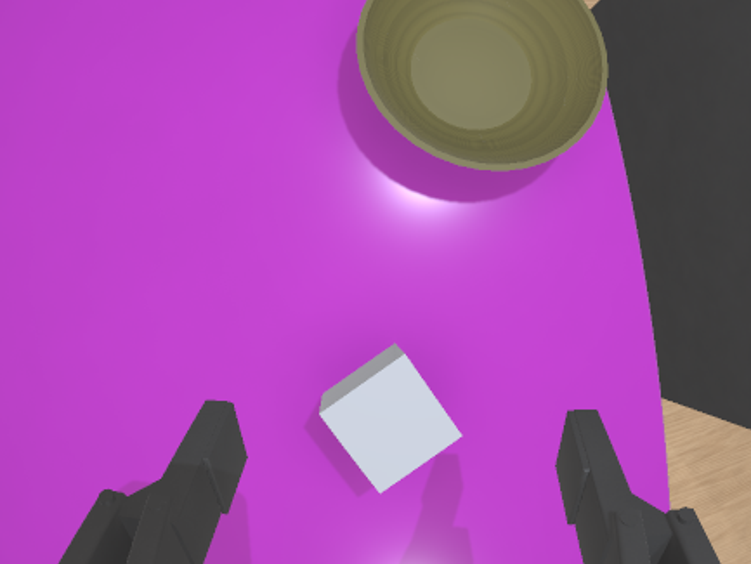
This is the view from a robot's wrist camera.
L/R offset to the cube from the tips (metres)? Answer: left by 0.009 m
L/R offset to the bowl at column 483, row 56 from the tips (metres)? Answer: right by 0.034 m
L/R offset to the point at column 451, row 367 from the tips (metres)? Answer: right by 0.018 m
